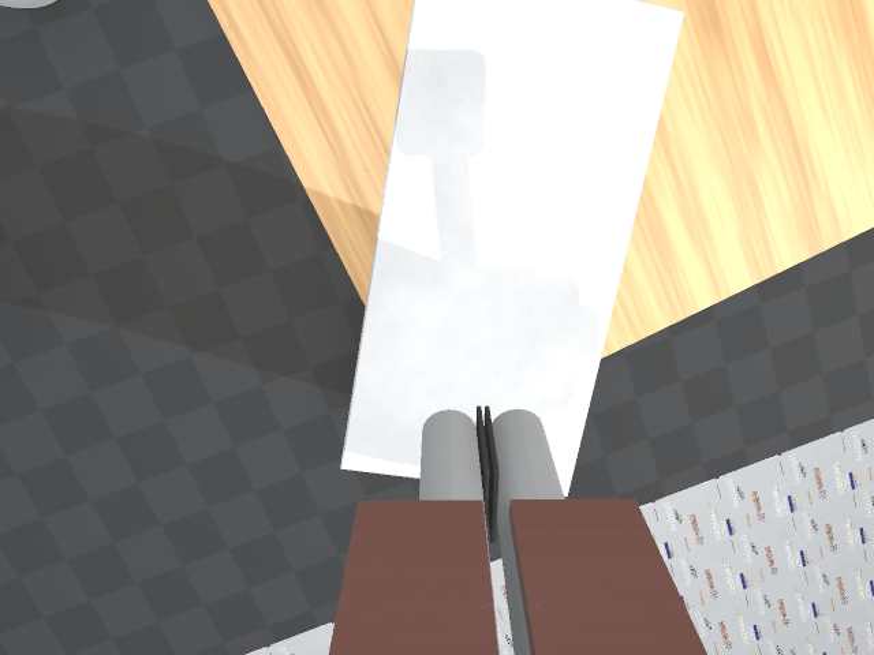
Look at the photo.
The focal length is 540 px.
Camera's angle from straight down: 13 degrees
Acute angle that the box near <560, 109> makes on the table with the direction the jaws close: 79 degrees
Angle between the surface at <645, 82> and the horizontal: 0 degrees
